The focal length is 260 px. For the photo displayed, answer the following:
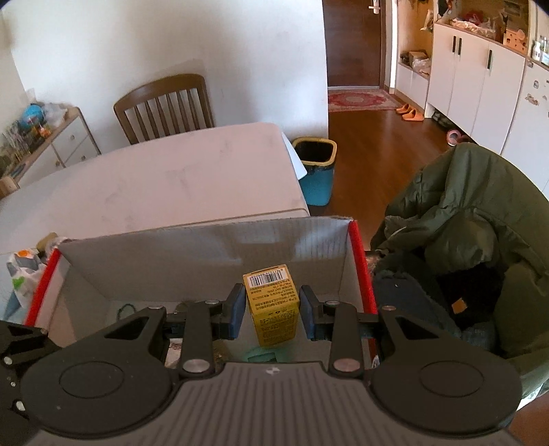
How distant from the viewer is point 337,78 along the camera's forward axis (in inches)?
95.98

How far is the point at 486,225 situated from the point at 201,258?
1.515 ft

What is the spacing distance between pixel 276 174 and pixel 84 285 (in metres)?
0.304

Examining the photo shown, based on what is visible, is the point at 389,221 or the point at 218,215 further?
the point at 389,221

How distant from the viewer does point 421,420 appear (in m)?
0.033

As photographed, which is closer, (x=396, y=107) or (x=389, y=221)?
(x=389, y=221)

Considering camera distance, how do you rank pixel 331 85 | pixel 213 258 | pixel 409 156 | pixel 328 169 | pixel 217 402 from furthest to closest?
pixel 331 85
pixel 409 156
pixel 328 169
pixel 213 258
pixel 217 402

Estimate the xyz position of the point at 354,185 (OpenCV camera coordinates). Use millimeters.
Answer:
(496, -259, 1484)

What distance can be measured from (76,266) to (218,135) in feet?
1.239

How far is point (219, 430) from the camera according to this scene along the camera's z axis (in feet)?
0.110

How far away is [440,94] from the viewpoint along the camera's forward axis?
1.616 m

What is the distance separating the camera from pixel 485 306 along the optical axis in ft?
1.183

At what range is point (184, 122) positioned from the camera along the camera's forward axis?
1.077 meters

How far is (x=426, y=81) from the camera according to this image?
68.30 inches

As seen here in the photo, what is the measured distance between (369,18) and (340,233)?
2966 mm

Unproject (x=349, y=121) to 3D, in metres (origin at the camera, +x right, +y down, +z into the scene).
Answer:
(0.665, -0.916, 2.006)

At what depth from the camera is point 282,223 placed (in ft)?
0.571

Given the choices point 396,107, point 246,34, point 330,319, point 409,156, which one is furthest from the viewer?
point 396,107

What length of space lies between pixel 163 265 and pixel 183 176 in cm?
24.5

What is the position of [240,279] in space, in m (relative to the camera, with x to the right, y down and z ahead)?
(-0.028, 0.045, 0.224)

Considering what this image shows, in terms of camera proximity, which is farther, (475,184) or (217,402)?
(475,184)

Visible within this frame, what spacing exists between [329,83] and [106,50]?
233.1 cm

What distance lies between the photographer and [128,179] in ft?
1.454
